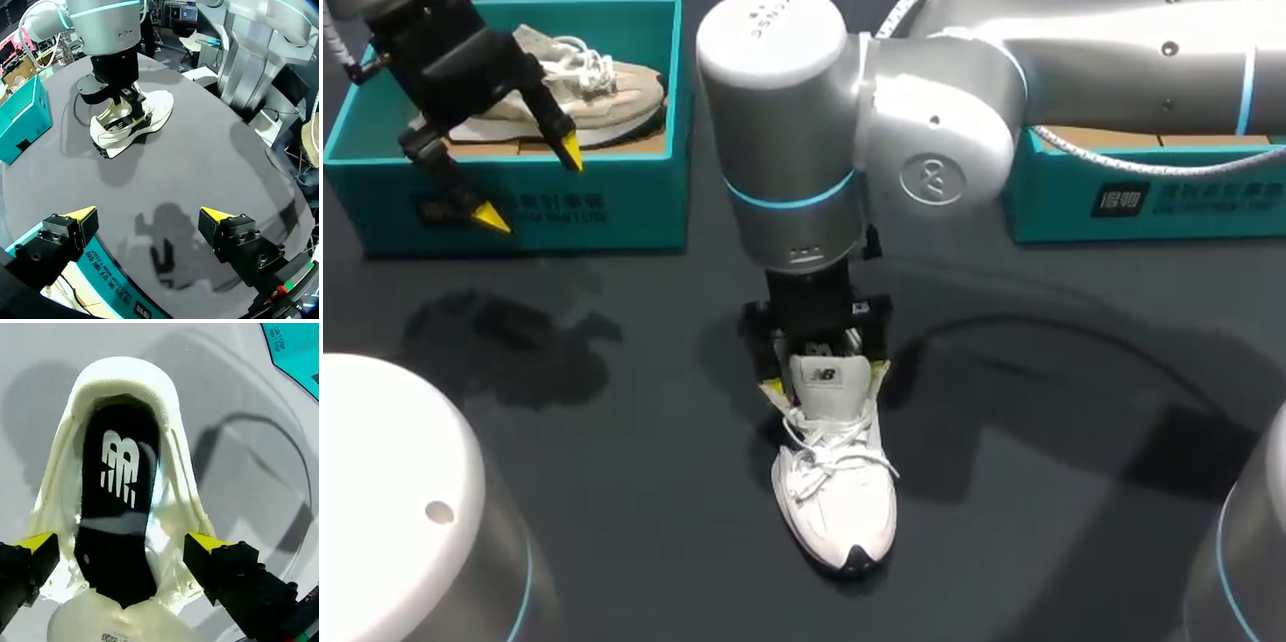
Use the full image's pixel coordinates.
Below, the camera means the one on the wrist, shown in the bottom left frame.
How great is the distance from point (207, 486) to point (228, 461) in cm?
4.1

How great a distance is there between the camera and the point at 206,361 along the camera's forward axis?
0.631 feet

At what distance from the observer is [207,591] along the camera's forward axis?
0.079m

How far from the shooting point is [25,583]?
0.183 feet

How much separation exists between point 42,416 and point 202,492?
19.1cm

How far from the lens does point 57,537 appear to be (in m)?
0.097

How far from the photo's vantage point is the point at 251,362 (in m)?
0.215

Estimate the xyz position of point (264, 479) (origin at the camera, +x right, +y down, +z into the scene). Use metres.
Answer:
(0.155, -0.002, 0.241)

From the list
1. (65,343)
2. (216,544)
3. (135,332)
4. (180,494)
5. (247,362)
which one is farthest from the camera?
(247,362)

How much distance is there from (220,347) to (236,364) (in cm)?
3.3

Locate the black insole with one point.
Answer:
(118,490)

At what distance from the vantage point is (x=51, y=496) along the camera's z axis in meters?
0.095

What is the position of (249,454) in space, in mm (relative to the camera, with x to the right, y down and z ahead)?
(121, -35, 226)

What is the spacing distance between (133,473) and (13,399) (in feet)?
0.492

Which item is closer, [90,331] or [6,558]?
[6,558]

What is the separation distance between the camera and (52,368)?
0.466ft

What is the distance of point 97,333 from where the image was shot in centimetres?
15.0

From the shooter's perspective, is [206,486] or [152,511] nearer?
[152,511]

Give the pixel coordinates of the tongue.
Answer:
(124, 639)
